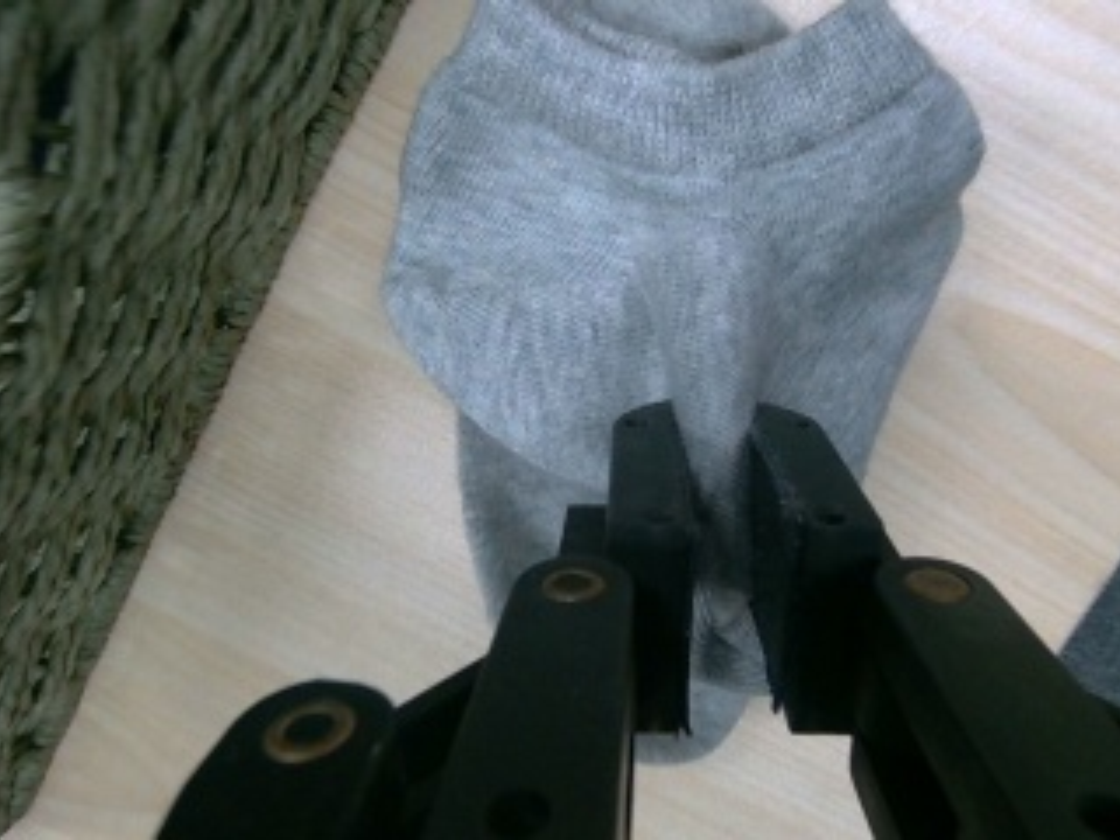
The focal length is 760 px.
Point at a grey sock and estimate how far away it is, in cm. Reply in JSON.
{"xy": [691, 264], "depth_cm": 9.7}
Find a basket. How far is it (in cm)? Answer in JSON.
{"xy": [61, 351], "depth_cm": 11.2}
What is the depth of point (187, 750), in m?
0.184
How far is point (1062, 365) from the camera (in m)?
0.155
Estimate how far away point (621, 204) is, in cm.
10.6
